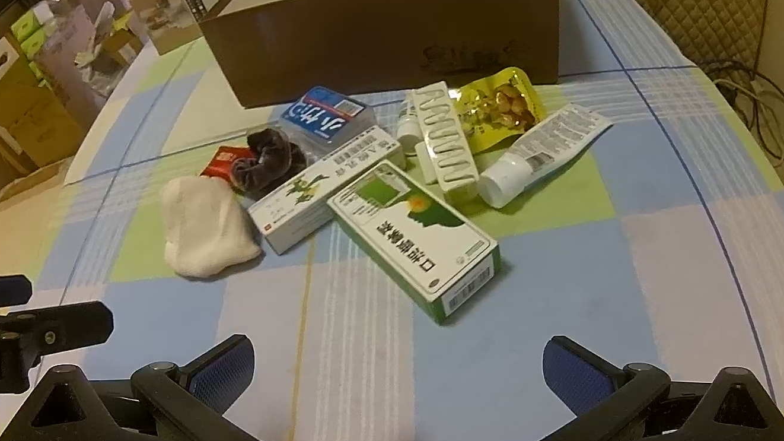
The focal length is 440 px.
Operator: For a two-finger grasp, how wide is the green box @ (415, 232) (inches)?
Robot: I'd say 2.3in.
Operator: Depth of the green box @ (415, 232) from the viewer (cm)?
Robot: It's about 27.8cm away.
